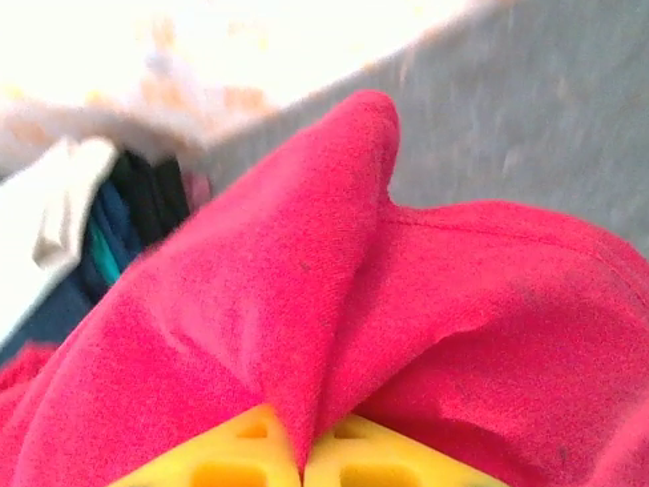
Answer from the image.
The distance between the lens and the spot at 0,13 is 48.4cm.
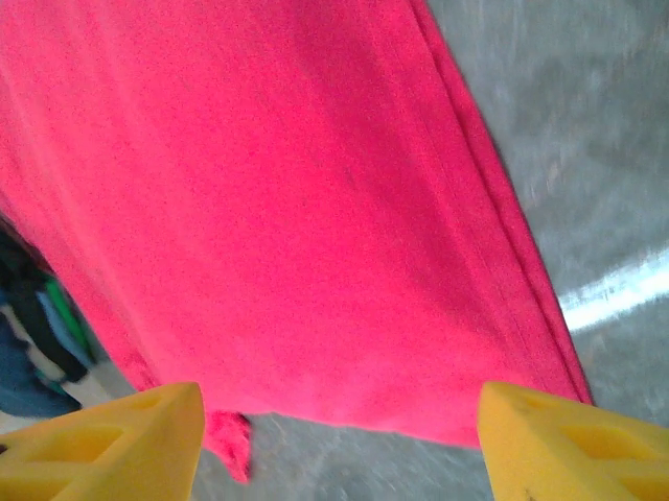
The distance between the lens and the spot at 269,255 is 25.4cm.
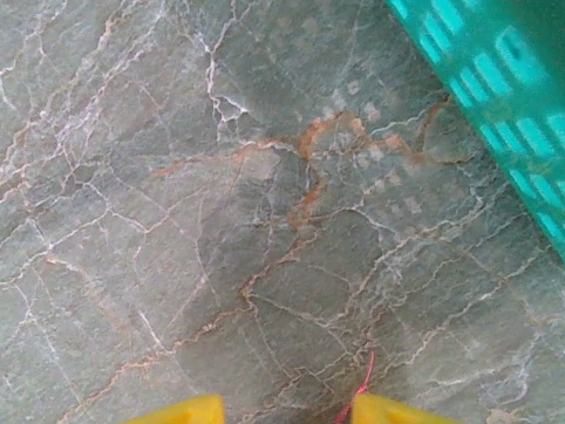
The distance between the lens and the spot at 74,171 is 11.1cm.
